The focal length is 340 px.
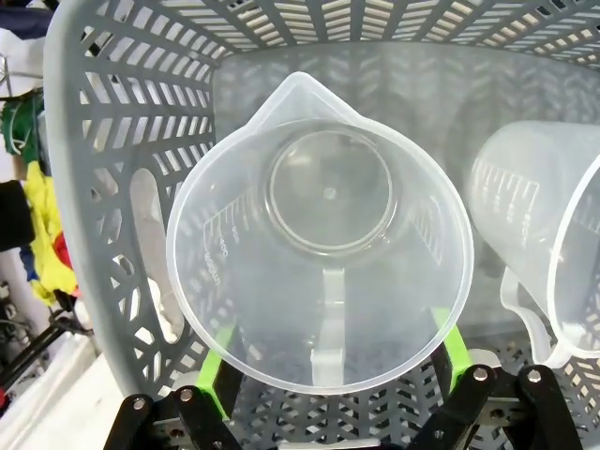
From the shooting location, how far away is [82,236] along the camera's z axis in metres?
0.101

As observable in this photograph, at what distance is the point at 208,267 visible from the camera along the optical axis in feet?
0.396

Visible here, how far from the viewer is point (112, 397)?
3.877 ft

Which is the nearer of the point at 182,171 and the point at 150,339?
the point at 150,339

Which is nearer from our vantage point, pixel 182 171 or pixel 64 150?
pixel 64 150

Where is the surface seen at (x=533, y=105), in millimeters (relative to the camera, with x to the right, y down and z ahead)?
(147, -79, 170)

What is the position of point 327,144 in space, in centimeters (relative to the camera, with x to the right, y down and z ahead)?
(1.5, -5.0, 19.5)

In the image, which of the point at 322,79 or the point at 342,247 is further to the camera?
the point at 342,247

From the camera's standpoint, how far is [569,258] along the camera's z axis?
19.7 cm

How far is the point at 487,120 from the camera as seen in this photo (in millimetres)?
178

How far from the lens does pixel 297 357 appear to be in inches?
4.54

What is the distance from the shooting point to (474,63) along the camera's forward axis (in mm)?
168

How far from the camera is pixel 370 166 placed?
0.643ft

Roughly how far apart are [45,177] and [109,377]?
917 mm

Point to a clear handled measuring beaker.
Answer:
(323, 244)

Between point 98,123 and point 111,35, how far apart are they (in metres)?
0.034

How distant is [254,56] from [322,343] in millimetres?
162

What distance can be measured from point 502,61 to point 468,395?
18.8 cm
